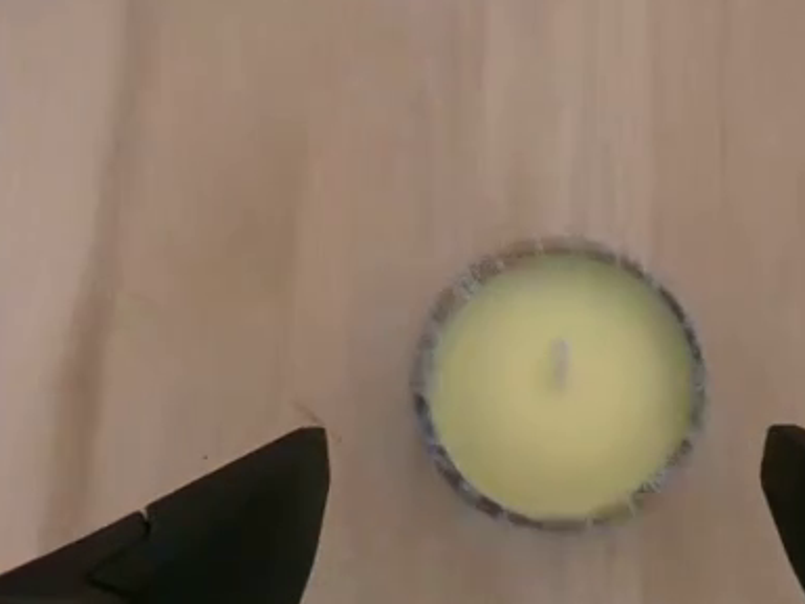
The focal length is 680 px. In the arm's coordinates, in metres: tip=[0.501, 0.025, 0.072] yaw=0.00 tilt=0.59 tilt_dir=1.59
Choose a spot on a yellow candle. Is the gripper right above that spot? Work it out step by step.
Yellow candle: at (562, 382)
Where the gripper would land: (532, 464)
Error right in the picture ~ 0.007 m
Error up in the picture ~ 0.017 m
Picture right, in the arm's axes = (cos(yaw), sin(yaw)) = (cos(0.00), sin(0.00)) = (1.000, 0.000)
Picture up, in the arm's axes = (-sin(yaw), cos(yaw)) = (0.000, 1.000)
Move = error right * picture right + error up * picture up = 0.007 * (1.000, 0.000) + 0.017 * (0.000, 1.000) = (0.007, 0.017) m
Goal = tip + move = (0.501, 0.025) + (0.007, 0.017) = (0.508, 0.042) m
Distance to move = sqrt(0.007**2 + 0.017**2) = 0.018 m
Lined up (within 0.02 m)? 0.018 < 0.02, so yes
